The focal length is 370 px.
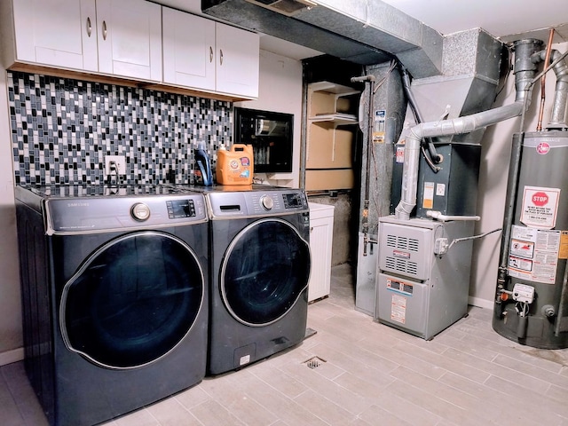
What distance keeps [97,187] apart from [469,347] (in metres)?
2.63

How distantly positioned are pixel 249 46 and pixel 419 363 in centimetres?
250

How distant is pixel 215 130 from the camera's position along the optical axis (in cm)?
298

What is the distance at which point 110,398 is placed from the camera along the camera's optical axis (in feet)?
5.55

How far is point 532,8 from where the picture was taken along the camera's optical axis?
7.36ft

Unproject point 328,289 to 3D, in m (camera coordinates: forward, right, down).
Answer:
(3.36, 0.41, 0.70)

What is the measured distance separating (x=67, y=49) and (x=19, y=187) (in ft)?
2.58

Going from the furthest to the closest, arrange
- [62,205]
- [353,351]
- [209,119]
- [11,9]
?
[209,119]
[353,351]
[11,9]
[62,205]

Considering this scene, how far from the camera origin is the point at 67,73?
210 cm

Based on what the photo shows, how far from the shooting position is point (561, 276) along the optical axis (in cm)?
251

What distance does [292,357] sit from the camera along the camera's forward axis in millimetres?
2352

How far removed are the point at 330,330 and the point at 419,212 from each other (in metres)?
1.11

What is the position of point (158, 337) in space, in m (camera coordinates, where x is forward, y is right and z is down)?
(1.80, -0.62, 0.61)

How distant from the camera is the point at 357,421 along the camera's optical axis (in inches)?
69.8

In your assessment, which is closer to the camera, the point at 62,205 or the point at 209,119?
the point at 62,205

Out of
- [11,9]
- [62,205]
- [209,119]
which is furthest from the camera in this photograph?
[209,119]

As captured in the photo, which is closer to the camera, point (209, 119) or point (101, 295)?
point (101, 295)

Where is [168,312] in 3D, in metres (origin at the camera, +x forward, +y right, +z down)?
(1.82, -0.57, 0.49)

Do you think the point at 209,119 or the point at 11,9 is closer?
the point at 11,9

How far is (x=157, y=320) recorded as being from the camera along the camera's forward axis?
1.78 meters

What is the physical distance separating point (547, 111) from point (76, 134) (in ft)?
11.2

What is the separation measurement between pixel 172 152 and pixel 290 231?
1135mm

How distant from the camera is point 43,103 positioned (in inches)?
84.7
